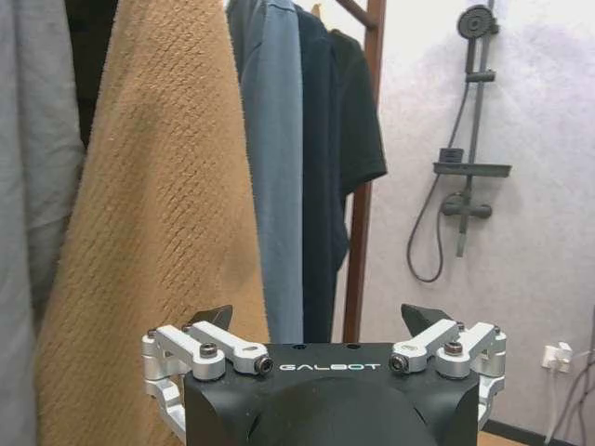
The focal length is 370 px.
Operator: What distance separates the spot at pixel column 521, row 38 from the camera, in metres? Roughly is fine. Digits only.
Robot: 1.43
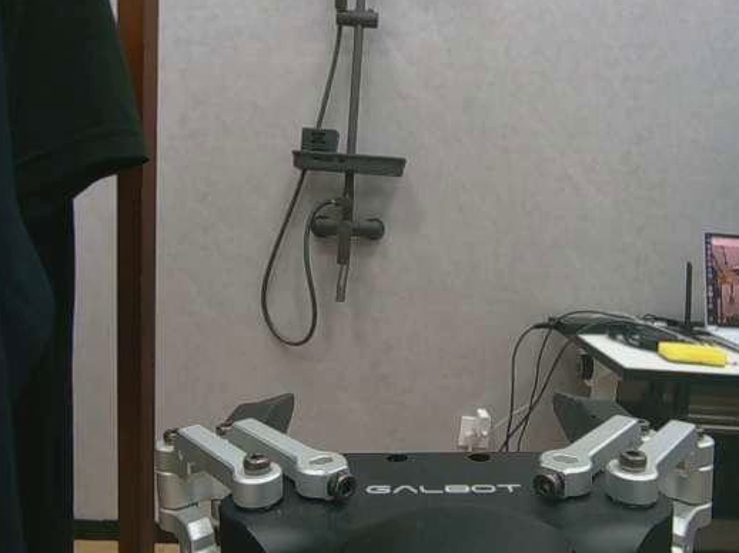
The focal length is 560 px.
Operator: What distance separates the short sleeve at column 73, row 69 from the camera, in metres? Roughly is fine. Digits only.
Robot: 0.33
